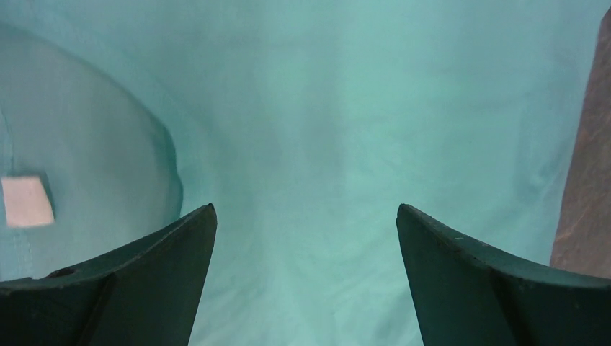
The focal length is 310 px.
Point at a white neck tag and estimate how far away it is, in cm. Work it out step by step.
Location: (28, 209)
Edge pixels: (24, 177), (31, 226)
Apparent size = sqrt((31 - 24)**2 + (226 - 177)**2) = 49 px
Real size ~ 2.5 cm
Depth = focal length * real size / apparent size = 310 * 2.5 / 49 = 15.8 cm
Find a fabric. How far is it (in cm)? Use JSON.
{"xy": [342, 108], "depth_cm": 23.0}
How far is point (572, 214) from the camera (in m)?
0.458
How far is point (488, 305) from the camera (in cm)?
7.4
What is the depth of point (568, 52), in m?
0.368
